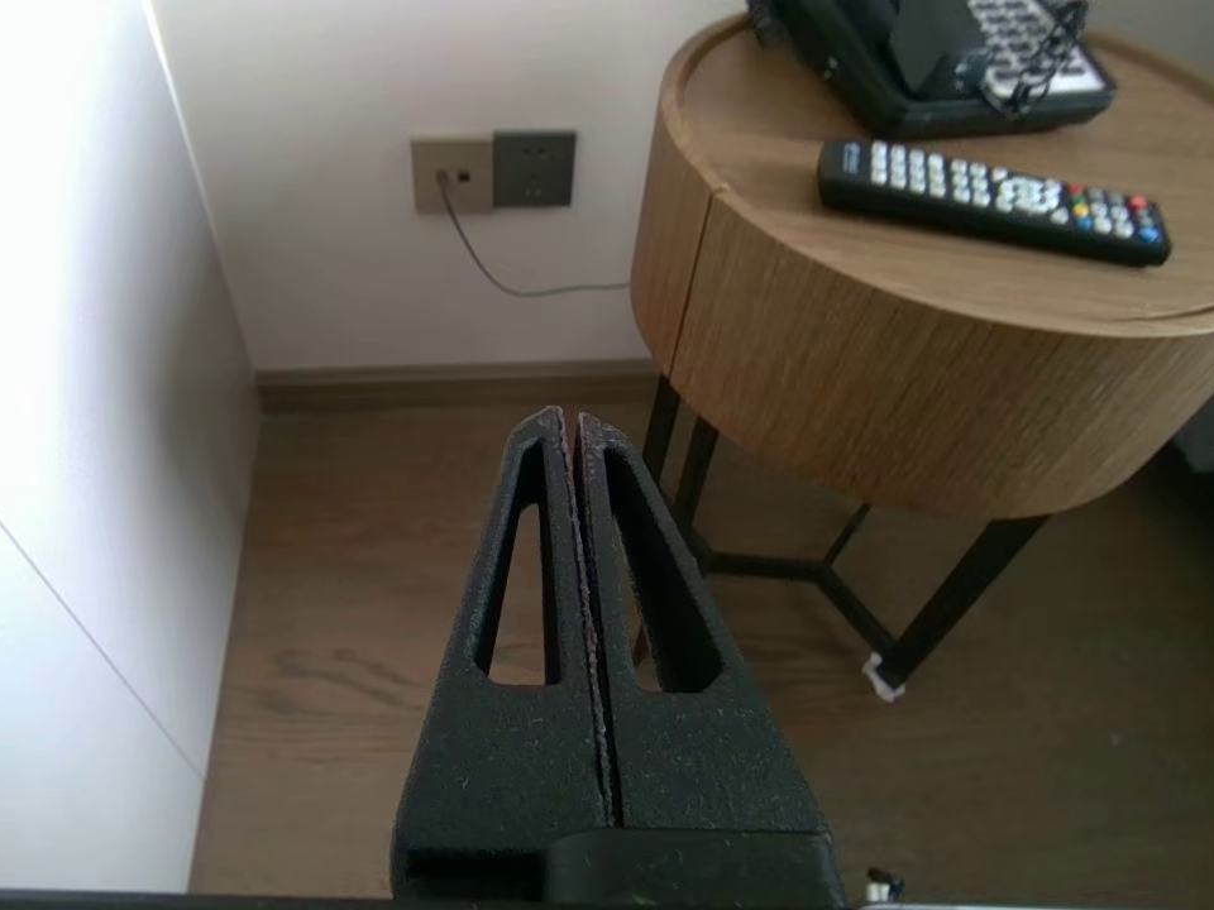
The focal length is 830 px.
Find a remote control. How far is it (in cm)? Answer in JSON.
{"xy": [880, 178], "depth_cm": 44.1}
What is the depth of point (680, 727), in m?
0.077
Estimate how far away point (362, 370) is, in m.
1.060
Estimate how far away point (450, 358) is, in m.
1.058
